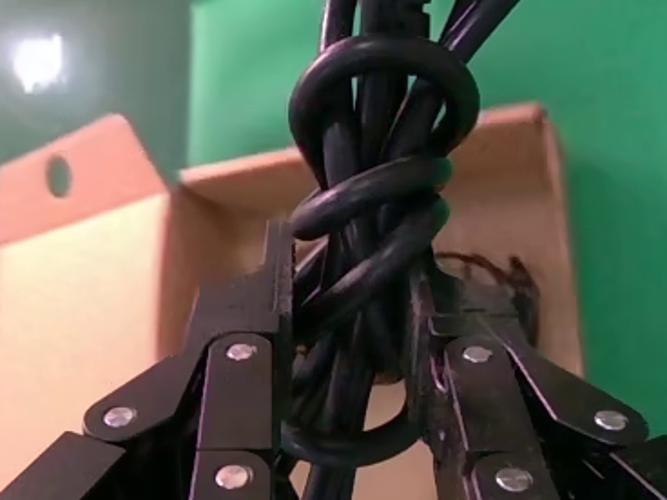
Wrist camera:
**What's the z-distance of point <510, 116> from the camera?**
Roughly 31.9 cm from the viewpoint.

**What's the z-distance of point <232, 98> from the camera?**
Roughly 44.3 cm from the viewpoint.

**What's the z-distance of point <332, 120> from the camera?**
Roughly 15.2 cm from the viewpoint.

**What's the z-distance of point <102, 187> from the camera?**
Roughly 43.3 cm from the viewpoint.

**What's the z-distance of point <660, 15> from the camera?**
Roughly 35.4 cm from the viewpoint.

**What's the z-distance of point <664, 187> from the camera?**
Roughly 33.3 cm from the viewpoint.

